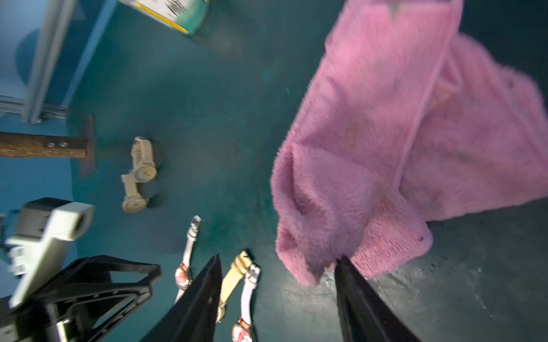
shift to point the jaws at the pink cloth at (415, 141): Right by 0.089 m and up by 0.043 m.
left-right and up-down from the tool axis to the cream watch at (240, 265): Left by 0.037 m and down by 0.100 m.
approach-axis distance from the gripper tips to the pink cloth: 0.052 m.
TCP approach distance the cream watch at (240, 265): 0.076 m.
